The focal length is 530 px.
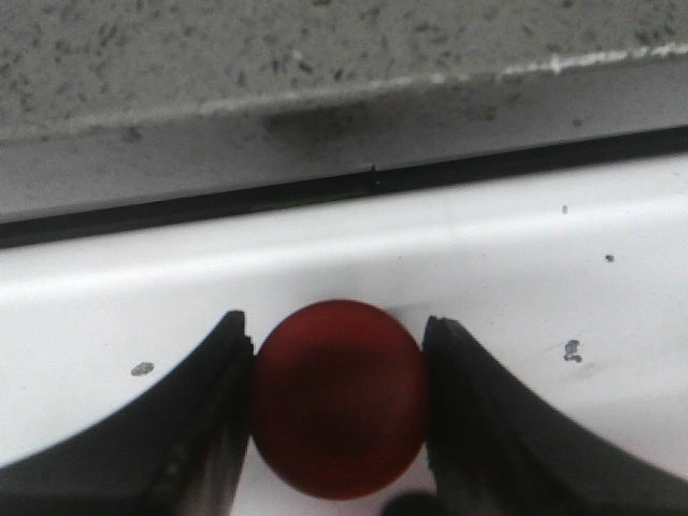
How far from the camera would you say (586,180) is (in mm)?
199

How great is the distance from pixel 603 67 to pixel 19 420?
205mm

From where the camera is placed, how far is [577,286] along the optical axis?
189 millimetres

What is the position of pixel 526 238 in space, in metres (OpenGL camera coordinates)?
(0.066, -0.001, -0.194)

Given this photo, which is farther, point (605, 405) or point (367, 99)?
point (605, 405)

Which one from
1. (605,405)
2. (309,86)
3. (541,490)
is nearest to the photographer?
(541,490)

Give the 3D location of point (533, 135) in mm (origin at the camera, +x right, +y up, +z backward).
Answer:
(50, 26, -140)

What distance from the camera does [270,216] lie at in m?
0.198

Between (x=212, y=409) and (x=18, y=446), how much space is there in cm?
14.1

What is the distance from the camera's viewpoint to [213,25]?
10.7cm

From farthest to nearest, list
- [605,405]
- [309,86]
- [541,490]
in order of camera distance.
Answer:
[605,405] → [309,86] → [541,490]

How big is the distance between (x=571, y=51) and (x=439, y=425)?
3.12 inches

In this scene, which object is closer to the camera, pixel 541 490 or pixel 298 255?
pixel 541 490

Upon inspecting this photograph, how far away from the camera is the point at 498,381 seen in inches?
3.57

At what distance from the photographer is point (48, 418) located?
0.598 feet

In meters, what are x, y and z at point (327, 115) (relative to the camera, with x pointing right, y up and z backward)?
(-0.004, 0.025, -0.112)

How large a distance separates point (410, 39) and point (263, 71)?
0.030 m

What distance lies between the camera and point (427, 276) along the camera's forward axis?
19.1 centimetres

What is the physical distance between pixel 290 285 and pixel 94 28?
0.108m

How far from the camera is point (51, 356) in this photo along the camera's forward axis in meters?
0.188

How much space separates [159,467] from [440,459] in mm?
63

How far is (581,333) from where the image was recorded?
184 millimetres

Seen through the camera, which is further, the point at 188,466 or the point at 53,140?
the point at 53,140
